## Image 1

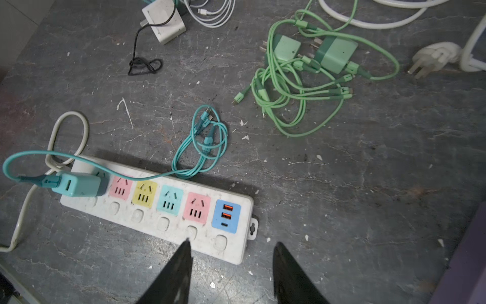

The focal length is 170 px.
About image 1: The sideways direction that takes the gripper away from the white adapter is right.
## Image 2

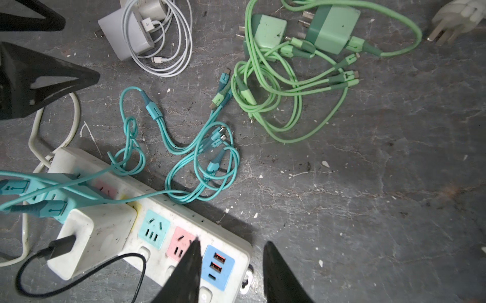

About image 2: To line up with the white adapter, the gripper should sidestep left.
